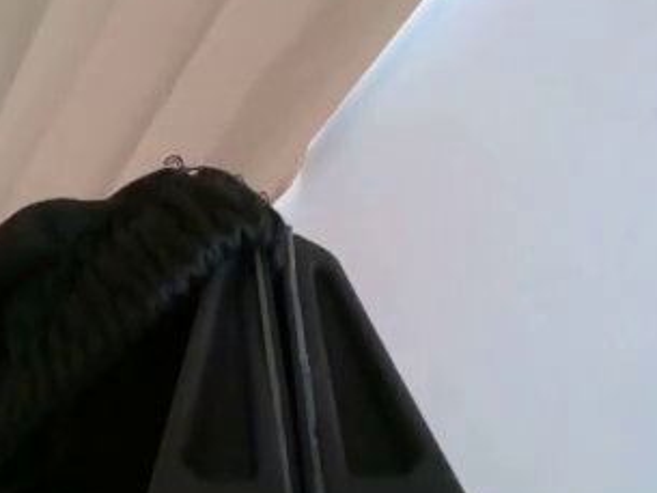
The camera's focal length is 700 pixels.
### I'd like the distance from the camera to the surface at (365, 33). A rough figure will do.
98 cm

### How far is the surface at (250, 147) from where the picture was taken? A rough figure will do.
101 cm

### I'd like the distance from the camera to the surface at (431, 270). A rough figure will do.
90 cm

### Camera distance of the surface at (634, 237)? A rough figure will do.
79 cm

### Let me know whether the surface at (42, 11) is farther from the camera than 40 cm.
Yes

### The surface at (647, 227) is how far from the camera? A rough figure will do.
78 cm

